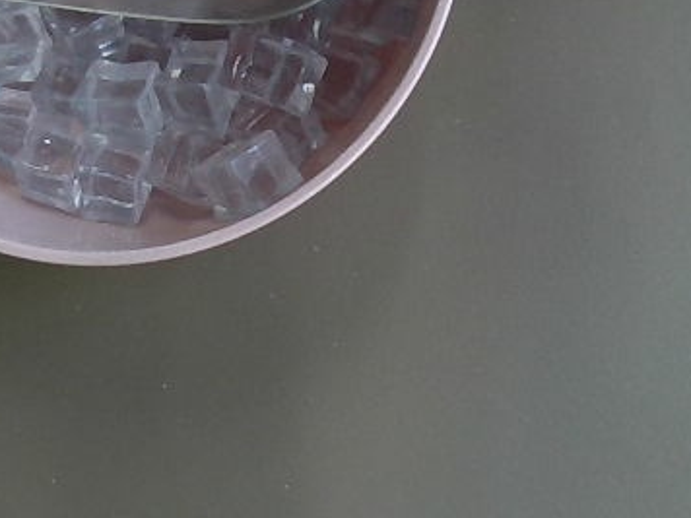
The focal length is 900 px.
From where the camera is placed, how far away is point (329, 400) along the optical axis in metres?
0.332

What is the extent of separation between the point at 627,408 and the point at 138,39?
0.215 m

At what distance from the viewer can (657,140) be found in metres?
0.339

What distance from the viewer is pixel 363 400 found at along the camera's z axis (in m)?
0.332

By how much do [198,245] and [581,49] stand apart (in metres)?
0.179

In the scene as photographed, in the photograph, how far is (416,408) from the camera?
331mm

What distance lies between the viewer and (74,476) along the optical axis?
330 millimetres

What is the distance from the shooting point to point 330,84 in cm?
28.6

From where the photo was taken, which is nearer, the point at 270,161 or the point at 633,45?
the point at 270,161

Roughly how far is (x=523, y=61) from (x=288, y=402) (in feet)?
0.509

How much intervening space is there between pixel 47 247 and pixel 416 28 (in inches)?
4.78

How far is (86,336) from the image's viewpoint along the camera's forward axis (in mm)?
334

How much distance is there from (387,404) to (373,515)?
4.1cm

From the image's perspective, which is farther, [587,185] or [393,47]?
[587,185]

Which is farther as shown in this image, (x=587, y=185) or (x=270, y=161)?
(x=587, y=185)

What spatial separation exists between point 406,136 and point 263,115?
0.074 m

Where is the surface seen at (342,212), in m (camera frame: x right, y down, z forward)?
(-0.001, -0.017, 0.337)

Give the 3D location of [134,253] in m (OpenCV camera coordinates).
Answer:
(-0.057, -0.002, 0.240)

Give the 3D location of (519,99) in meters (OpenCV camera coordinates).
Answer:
(0.065, -0.060, 0.340)

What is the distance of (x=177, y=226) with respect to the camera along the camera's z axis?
29.3cm

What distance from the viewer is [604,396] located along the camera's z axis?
332 mm
